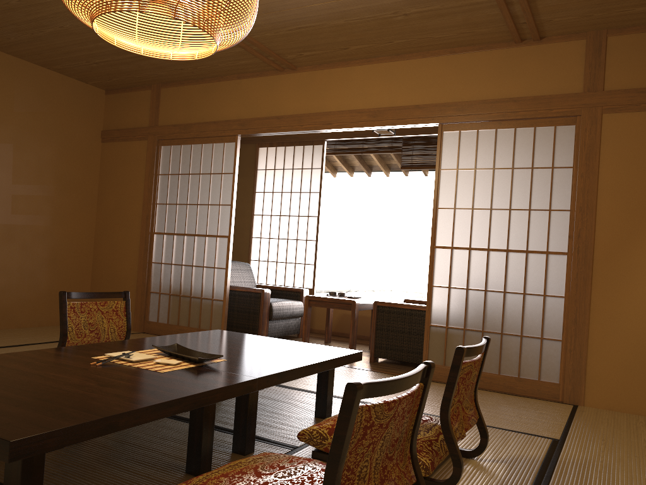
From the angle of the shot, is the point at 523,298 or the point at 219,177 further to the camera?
the point at 219,177

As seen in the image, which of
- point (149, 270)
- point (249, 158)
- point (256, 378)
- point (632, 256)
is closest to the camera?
point (256, 378)

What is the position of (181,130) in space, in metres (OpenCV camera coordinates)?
(-1.38, -1.20, 5.45)

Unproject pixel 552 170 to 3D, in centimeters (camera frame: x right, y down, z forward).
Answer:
(159, -58, 387)

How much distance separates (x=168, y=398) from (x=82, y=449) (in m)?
0.77

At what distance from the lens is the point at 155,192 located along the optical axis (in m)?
5.62

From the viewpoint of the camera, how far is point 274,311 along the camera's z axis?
17.9 feet

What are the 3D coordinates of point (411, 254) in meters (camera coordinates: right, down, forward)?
(1.96, 0.02, 12.45)

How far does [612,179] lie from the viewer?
3.67 metres

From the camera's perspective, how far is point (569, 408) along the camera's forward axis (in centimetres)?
360

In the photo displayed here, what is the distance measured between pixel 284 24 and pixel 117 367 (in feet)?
9.23

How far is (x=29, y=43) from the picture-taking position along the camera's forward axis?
476 cm

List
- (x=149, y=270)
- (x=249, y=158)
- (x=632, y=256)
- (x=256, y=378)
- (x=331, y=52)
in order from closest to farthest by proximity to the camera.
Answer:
(x=256, y=378) → (x=632, y=256) → (x=331, y=52) → (x=149, y=270) → (x=249, y=158)

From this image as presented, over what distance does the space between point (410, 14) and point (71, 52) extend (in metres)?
3.04

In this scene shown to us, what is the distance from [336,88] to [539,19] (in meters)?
1.66

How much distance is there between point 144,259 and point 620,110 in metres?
4.33

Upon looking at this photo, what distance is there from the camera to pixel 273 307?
17.9 feet

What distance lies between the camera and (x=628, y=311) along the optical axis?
3587 mm

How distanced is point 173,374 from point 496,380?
2.62 meters

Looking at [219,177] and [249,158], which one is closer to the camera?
[249,158]

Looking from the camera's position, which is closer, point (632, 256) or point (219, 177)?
point (632, 256)

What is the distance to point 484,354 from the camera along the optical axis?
8.08ft

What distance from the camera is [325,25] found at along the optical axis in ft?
13.0
